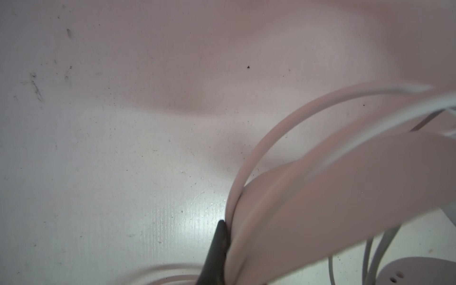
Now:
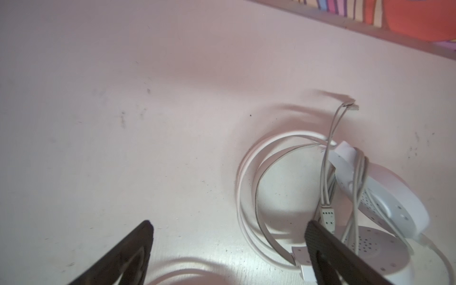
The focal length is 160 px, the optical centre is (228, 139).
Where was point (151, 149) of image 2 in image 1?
[95, 132]
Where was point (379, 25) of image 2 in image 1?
out of view
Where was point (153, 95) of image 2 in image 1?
[79, 41]
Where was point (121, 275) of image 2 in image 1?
on the gripper
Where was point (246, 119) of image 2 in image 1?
[241, 74]
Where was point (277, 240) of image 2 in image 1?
hidden
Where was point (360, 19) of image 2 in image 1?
out of view
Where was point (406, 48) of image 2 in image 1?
out of view
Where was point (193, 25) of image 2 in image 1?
out of view
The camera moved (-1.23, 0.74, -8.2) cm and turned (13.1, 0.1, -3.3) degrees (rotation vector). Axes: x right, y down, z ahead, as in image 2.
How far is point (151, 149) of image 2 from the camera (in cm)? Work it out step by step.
In image 1: (95, 132)
Lens distortion: small
Corrected for the turn = (95, 132) rotated by (-13.1, -0.1, 3.3) degrees = (93, 161)
Shift in x = 93 - 151 = -58 px
Pixels from centre = 93 - 228 = -135 px
Depth = (focal length * move right - pixels from centre * move ahead) / shift = (160 * (-1.23) - (-135) * (-8.2)) / (-58) = (-196.8 - 1107) / (-58) = -1303.8 / (-58) = 22.5 cm
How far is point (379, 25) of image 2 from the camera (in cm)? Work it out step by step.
In image 1: out of view, so can't triangulate
Estimated depth ~ 30.8 cm
